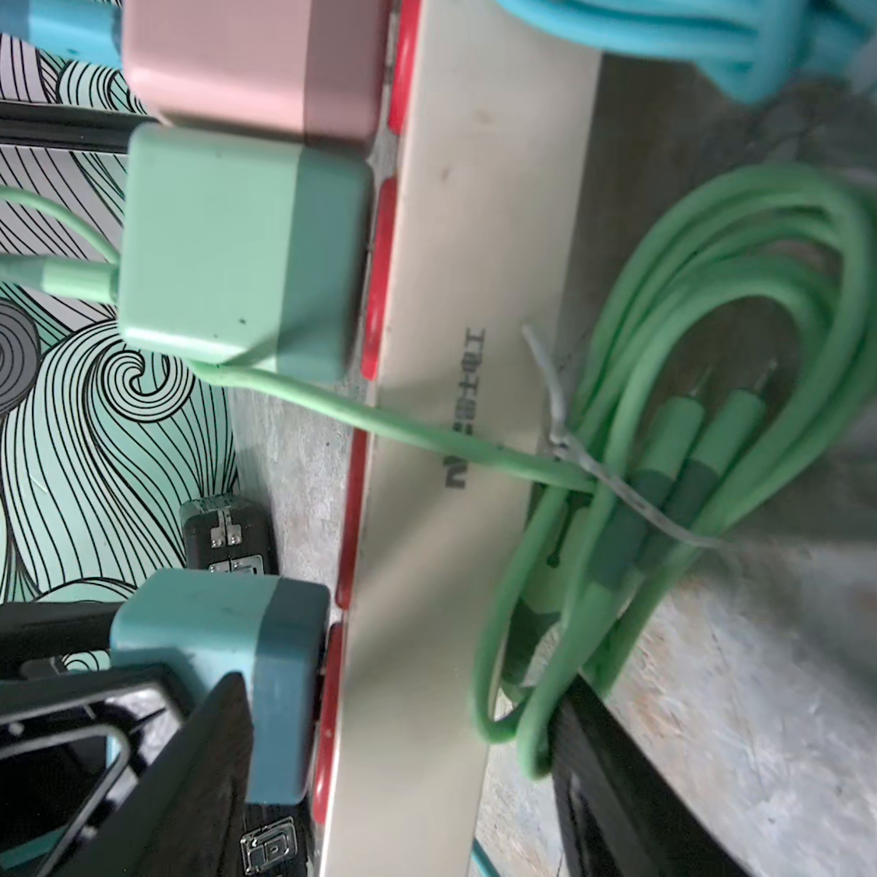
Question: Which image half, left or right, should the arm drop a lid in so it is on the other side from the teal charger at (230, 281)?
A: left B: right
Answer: B

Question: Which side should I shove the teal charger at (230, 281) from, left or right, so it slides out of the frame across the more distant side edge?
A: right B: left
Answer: B

